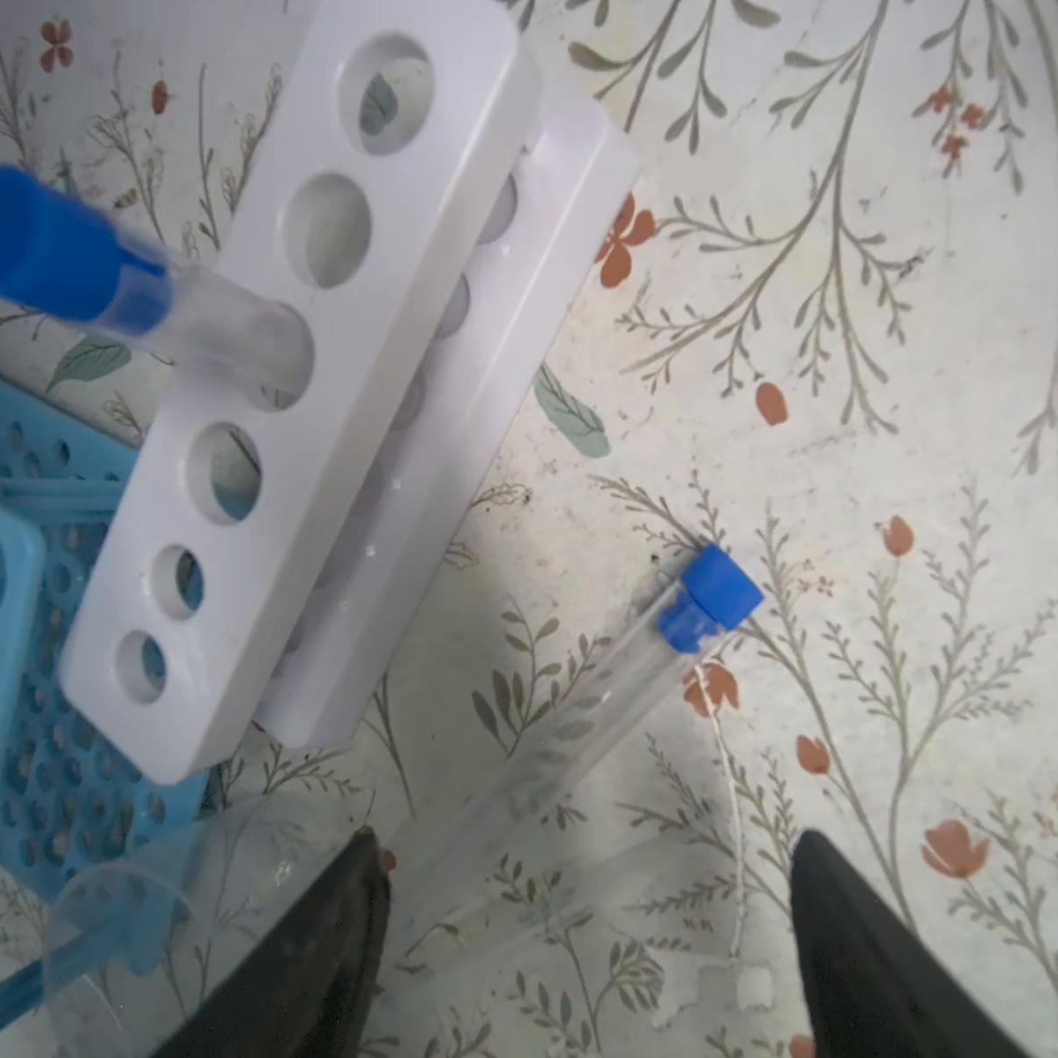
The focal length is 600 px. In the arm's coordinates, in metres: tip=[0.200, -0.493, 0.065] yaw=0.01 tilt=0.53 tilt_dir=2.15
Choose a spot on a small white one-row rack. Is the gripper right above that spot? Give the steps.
Small white one-row rack: at (324, 367)
Going straight down, the gripper lands at: (639, 756)
Offset right in the image ≈ -0.042 m
Offset up in the image ≈ 0.076 m
Image right, in the arm's axes = (cos(yaw), sin(yaw)) = (cos(0.01), sin(0.01)) = (1.000, 0.010)
Image up, in the arm's axes = (-sin(yaw), cos(yaw)) = (-0.010, 1.000)
Move = offset right × image right + offset up × image up = -0.042 × (1.000, 0.010) + 0.076 × (-0.010, 1.000) = (-0.043, 0.076) m
Target = tip + move = (0.200, -0.493) + (-0.043, 0.076) = (0.157, -0.417) m
Distance to move = √((-0.043)² + 0.076²) = 0.087 m
Lined up (within 0.02 m)? 0.087 ≥ 0.02, so no
